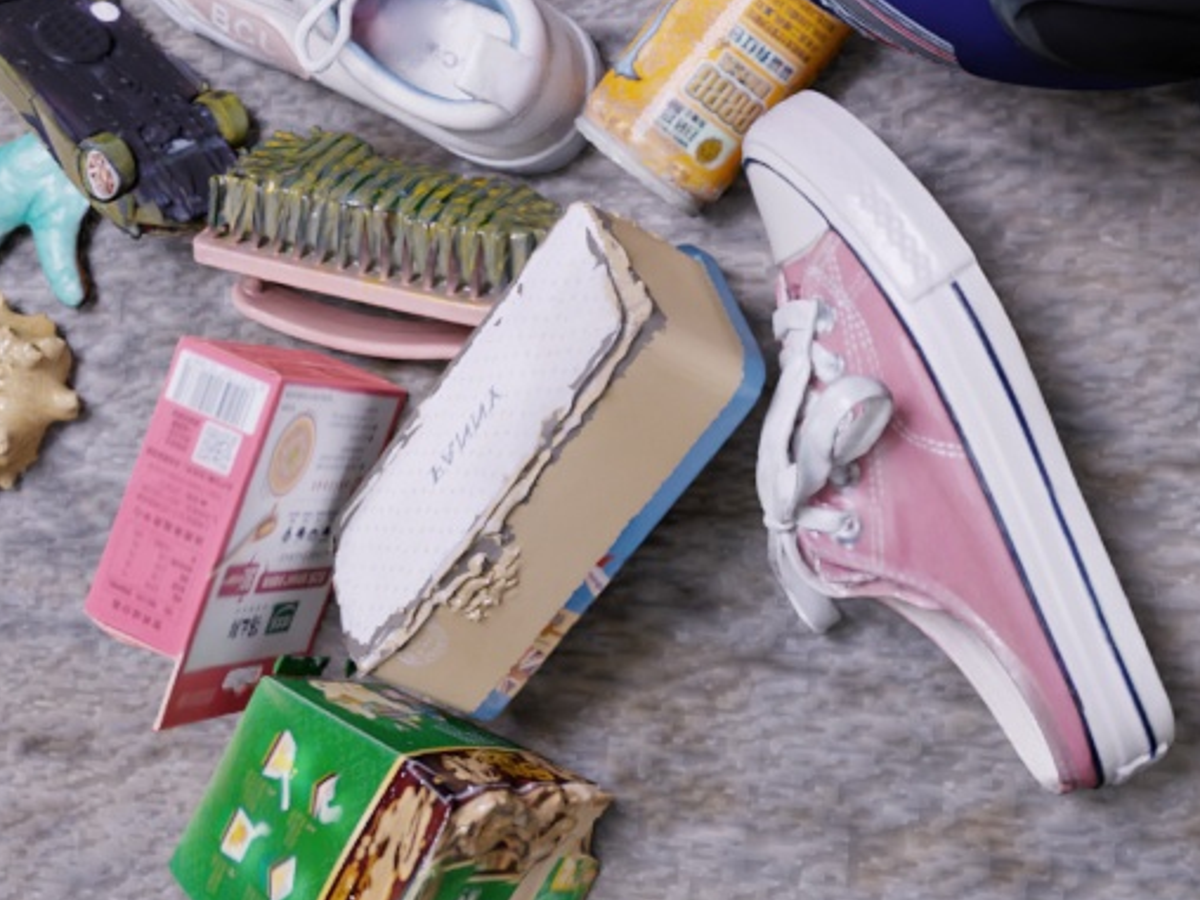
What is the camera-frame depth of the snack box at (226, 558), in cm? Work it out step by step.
Edges: (300, 349), (161, 729)
Physical size parallel to the image plane ≈ 14.4 cm
Apparent size = √((300 − 161)² + (729 − 349)²) = 405 px
Focal length ≈ 2170 px
Distance = focal length × physical size / apparent size = 2170 × 14.4 / 405 = 77.2 cm
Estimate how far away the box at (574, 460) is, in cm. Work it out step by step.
Edges: (699, 254), (376, 679)
Physical size parallel to the image plane ≈ 17.9 cm
Apparent size = √((699 − 376)² + (679 − 254)²) = 534 px
Distance = focal length × physical size / apparent size = 2170 × 17.9 / 534 = 72.7 cm
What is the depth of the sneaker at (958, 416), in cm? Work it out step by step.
Edges: (772, 106), (1056, 788)
Physical size parallel to the image plane ≈ 23.6 cm
Apparent size = √((1056 − 772)² + (788 − 106)²) = 739 px
Distance = focal length × physical size / apparent size = 2170 × 23.6 / 739 = 69.3 cm
